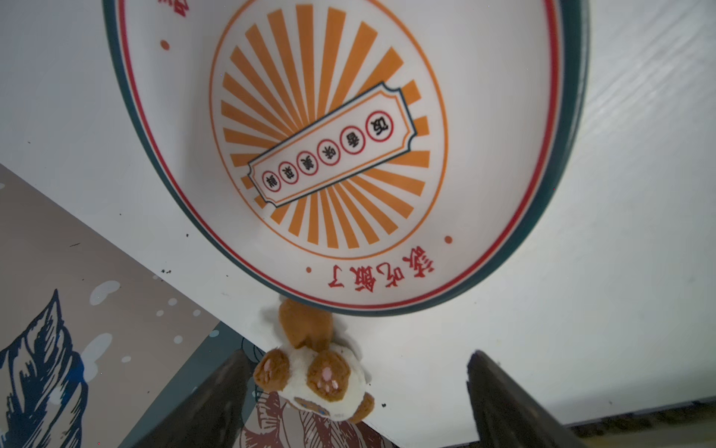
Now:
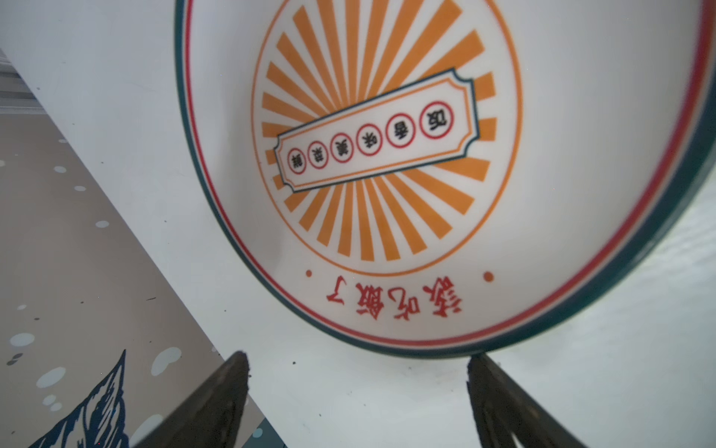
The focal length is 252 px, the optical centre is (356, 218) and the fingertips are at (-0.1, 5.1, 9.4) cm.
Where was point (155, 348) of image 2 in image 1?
[91, 283]
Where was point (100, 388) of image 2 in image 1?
[37, 321]
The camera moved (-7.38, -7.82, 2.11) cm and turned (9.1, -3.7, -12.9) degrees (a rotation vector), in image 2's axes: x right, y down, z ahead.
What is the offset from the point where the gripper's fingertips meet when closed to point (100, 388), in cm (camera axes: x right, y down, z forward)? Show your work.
Same point in image 1: (37, 321)
Lens distortion: small
Corrected for the turn = (37, 321) rotated by (-9.1, 3.7, 12.9) degrees = (42, 287)
Shift in y = 287 - 388 = -101 px
Pixels from centre = 287 - 218 = 69 px
Depth = (focal length * move down - pixels from centre * move ahead) / shift = (252 * (-7.82) - 69 * 2.11) / (-101) = (-1970.64 - 145.59) / (-101) = -2116.23 / (-101) = 21.0 cm
Right of the camera ≈ -21.4 cm
Down from the camera ≈ 13.2 cm
From the fingertips = (right, down, depth) - fingertips = (-21.4, 13.2, 21.0) - (-0.1, 5.1, 9.4) = (-21.3, 8.1, 11.6) cm
Is that point where the fingertips would close? no
